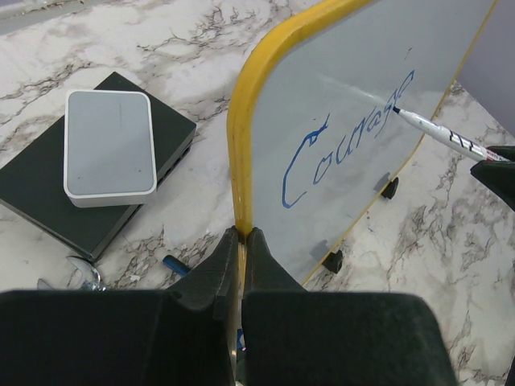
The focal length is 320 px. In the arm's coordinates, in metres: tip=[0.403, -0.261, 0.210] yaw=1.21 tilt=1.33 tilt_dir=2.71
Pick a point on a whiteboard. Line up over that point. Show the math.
Whiteboard: pixel (326, 136)
Going straight down, the gripper lands at: (245, 236)
Error right in the picture ≈ 0.027 m
Error up in the picture ≈ 0.039 m
Picture right, in the arm's axes = (cos(yaw), sin(yaw)) = (cos(1.21), sin(1.21)) = (0.353, 0.936)
Picture up, in the arm's axes = (-sin(yaw), cos(yaw)) = (-0.936, 0.353)
Move = error right × picture right + error up × picture up = 0.027 × (0.353, 0.936) + 0.039 × (-0.936, 0.353) = (-0.027, 0.039) m
New position = tip + move = (0.403, -0.261) + (-0.027, 0.039) = (0.376, -0.222) m
Length of the move = √((-0.027)² + 0.039²) = 0.047 m
Lined up to begin with (within 0.02 m)? 0.047 ≥ 0.02, so no
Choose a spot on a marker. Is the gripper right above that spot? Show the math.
Marker: pixel (465, 146)
Going straight down, the gripper lands at: (245, 236)
Error right in the picture ≈ 0.147 m
Error up in the picture ≈ 0.074 m
Picture right, in the arm's axes = (cos(yaw), sin(yaw)) = (cos(1.21), sin(1.21)) = (0.353, 0.936)
Picture up, in the arm's axes = (-sin(yaw), cos(yaw)) = (-0.936, 0.353)
Move = error right × picture right + error up × picture up = 0.147 × (0.353, 0.936) + 0.074 × (-0.936, 0.353) = (-0.017, 0.164) m
New position = tip + move = (0.403, -0.261) + (-0.017, 0.164) = (0.386, -0.097) m
Length of the move = √((-0.017)² + 0.164²) = 0.165 m
Lined up (within 0.02 m)? 0.165 ≥ 0.02, so no
